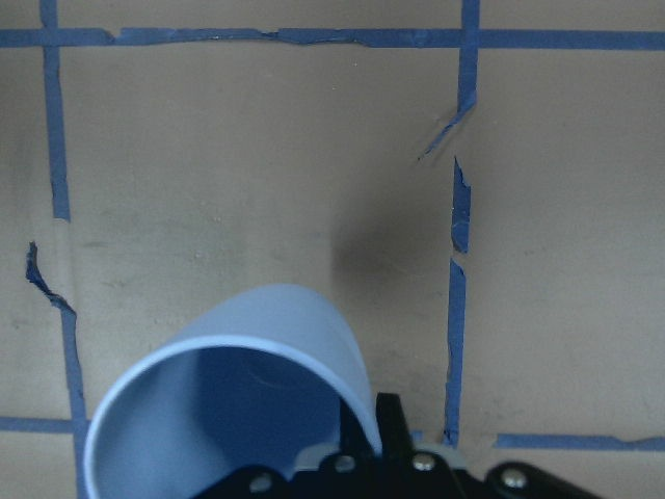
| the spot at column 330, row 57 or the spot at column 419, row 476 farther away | The spot at column 330, row 57 |
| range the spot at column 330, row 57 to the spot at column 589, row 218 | 17.4 cm |
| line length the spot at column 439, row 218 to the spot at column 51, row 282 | 23.8 cm |
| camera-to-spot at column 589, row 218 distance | 27.6 cm |
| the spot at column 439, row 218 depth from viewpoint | 28.0 cm |
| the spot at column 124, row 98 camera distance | 27.5 cm |
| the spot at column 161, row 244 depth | 28.8 cm |
